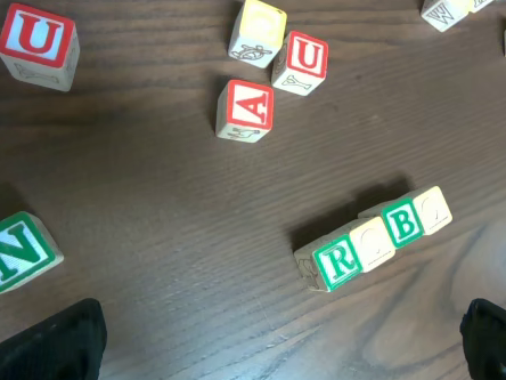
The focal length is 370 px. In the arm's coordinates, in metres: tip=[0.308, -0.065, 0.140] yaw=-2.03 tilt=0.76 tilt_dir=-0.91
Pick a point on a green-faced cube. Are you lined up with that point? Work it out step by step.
Green-faced cube: at (13, 251)
Going straight down, the gripper lands at: (185, 290)
Gap right in the picture ~ -0.087 m
Gap up in the picture ~ 0.020 m
Picture right, in the arm's axes = (cos(yaw), sin(yaw)) = (cos(-2.03), sin(-2.03)) = (-0.443, -0.896)
Picture up, in the arm's axes = (-sin(yaw), cos(yaw)) = (0.896, -0.443)
Move = gap right * picture right + gap up * picture up = -0.087 * (-0.443, -0.896) + 0.020 * (0.896, -0.443) = (0.056, 0.069) m
Target = tip + move = (0.308, -0.065) + (0.056, 0.069) = (0.364, 0.004) m
Distance to move = sqrt(0.056**2 + 0.069**2) = 0.089 m
Lined up (within 0.02 m)? 0.089 >= 0.02, so no
